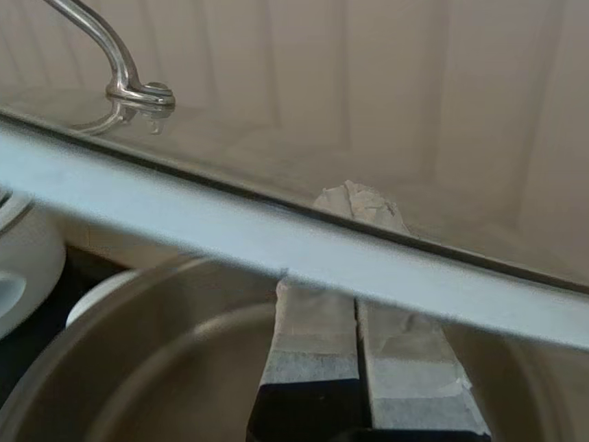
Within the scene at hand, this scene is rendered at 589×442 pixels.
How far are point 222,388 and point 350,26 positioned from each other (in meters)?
0.307

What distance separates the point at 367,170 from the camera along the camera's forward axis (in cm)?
40.4

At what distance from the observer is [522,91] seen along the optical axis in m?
0.300

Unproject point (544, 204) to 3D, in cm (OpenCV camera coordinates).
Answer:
(18.8, -1.3, 32.9)

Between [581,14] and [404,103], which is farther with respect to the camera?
[404,103]

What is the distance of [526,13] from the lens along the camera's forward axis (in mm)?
277

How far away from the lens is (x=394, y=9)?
0.321 m

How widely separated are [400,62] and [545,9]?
0.329 feet

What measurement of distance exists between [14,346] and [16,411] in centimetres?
24.1

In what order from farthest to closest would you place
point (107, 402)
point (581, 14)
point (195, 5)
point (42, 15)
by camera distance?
1. point (42, 15)
2. point (195, 5)
3. point (107, 402)
4. point (581, 14)

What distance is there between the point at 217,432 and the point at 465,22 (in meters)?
0.347

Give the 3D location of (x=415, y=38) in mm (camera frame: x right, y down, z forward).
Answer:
(88, -133, 321)

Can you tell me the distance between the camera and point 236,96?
44.1cm

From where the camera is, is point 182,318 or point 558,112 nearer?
point 558,112

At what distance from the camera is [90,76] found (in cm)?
55.2

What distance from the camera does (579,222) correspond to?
320 mm

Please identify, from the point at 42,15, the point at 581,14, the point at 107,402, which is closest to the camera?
the point at 581,14

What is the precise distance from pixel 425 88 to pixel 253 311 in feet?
0.793

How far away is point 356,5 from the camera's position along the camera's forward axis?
33.4 cm

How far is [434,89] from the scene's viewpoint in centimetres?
33.2

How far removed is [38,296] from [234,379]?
27.2cm

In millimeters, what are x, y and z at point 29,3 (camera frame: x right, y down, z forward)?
(-316, -260, 547)

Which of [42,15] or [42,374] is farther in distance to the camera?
[42,15]
